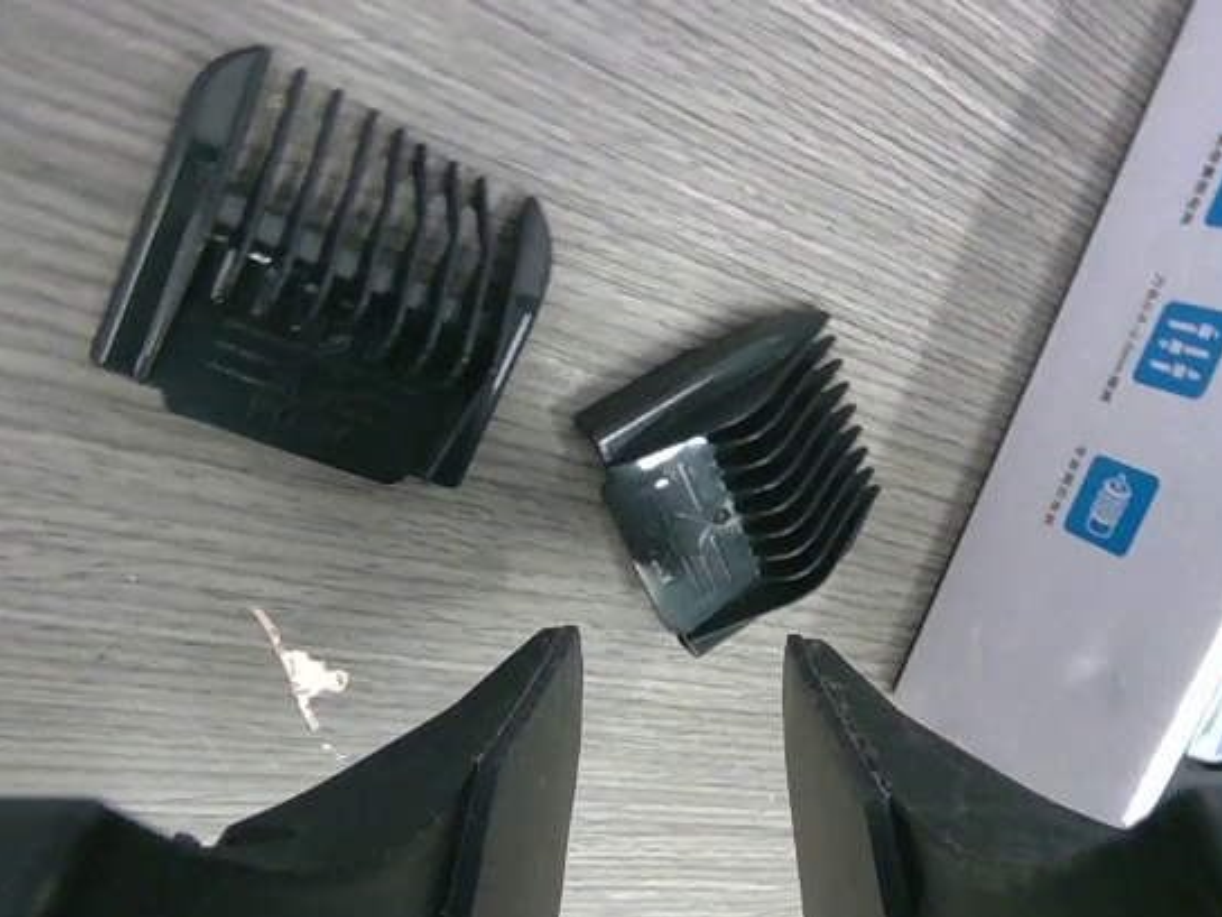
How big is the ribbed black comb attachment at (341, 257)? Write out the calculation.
True size ≈ 4.5 cm
Edges: (271, 445), (391, 126)
Apparent size = √((391 − 271)² + (445 − 126)²) = 341 px
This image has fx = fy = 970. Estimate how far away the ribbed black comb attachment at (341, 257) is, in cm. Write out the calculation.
Distance from the camera = focal length × true size / apparent size = 970 × 4.5 / 341 = 12.8 cm
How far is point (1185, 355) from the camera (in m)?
0.170
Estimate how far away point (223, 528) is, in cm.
13.7
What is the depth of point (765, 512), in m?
0.164
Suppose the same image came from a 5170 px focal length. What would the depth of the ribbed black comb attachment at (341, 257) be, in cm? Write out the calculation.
Distance from the camera = focal length × true size / apparent size = 5170 × 4.5 / 341 = 68.2 cm
